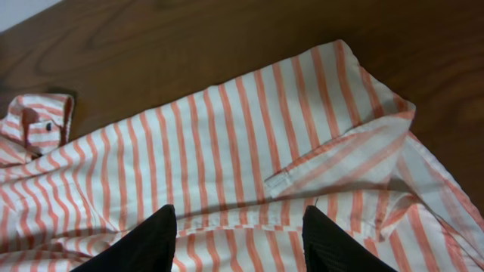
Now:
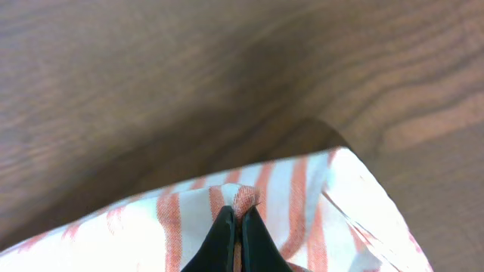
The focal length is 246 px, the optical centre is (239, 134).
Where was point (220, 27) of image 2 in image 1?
[327, 29]
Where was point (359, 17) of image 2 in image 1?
[443, 17]
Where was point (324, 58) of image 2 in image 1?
[409, 49]
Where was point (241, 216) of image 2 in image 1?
on the gripper
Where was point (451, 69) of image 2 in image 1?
out of view
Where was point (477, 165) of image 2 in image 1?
out of view
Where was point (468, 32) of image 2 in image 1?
out of view
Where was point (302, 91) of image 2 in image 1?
[389, 74]
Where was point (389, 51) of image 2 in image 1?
[469, 42]
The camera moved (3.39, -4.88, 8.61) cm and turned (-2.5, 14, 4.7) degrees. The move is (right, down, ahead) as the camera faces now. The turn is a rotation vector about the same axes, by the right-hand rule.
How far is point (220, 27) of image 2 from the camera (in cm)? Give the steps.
In image 1: (327, 29)
Lens distortion: small
With the camera's turn undone = (327, 29) rotated by (2.5, -14, -4.7) degrees = (256, 17)
Shift in x = 256 − 220 = 36 px
Pixels from centre = 256 − 239 = 17 px
Depth = (focal length × move right − pixels from centre × move ahead) ÷ shift = (246 × 3.39 − 17 × 8.61) ÷ 36 = (833.94 − 146.37) ÷ 36 = 687.57 ÷ 36 = 19.1 cm
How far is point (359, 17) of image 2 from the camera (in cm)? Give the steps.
In image 1: (443, 17)
Lens distortion: small
With the camera's turn undone = (443, 17) rotated by (2.5, -14, -4.7) degrees = (351, 10)
Shift in x = 351 − 359 = -8 px, too small to triangulate
Depth ≈ 18.1 cm
